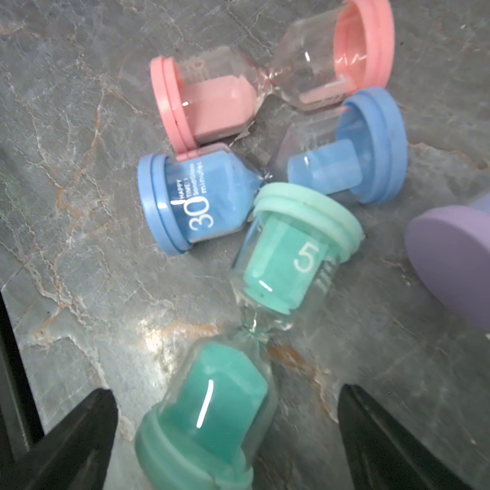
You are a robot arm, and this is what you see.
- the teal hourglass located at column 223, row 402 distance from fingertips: 0.2 cm
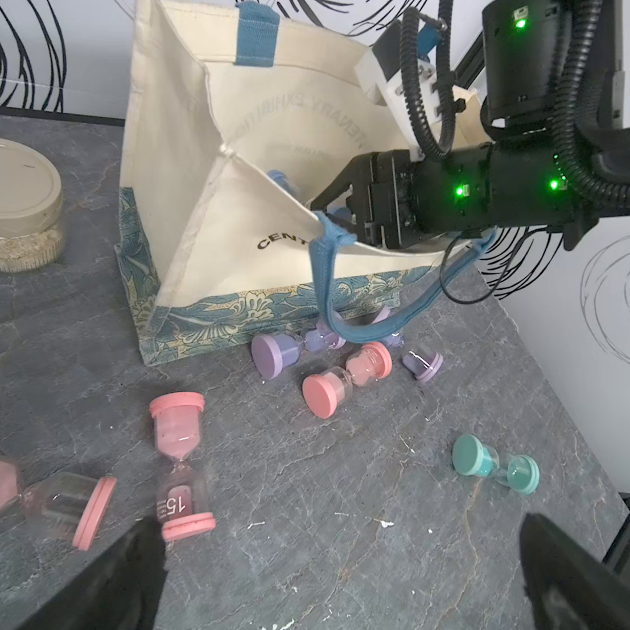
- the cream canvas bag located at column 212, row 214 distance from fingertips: 19.1 cm
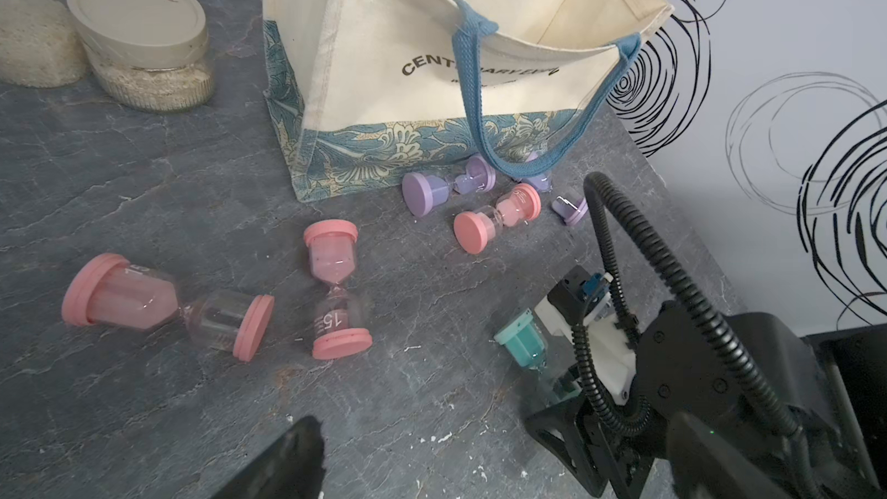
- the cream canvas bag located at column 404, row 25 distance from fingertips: 24.2 cm
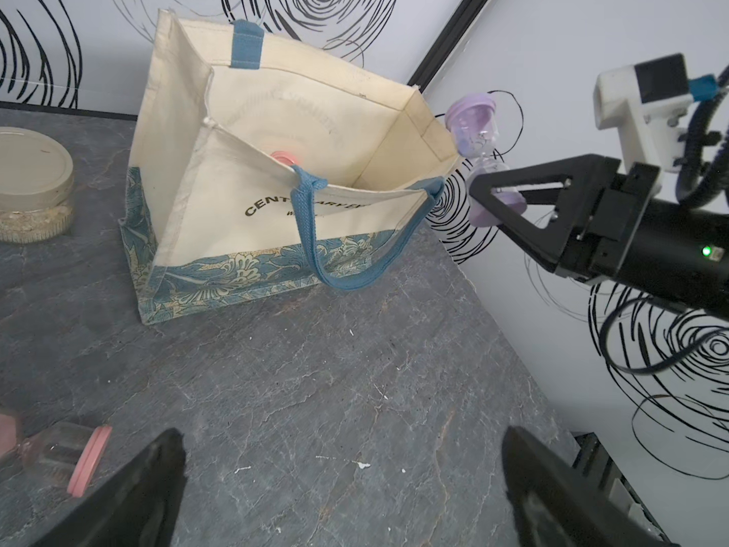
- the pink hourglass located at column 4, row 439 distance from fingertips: 28.5 cm
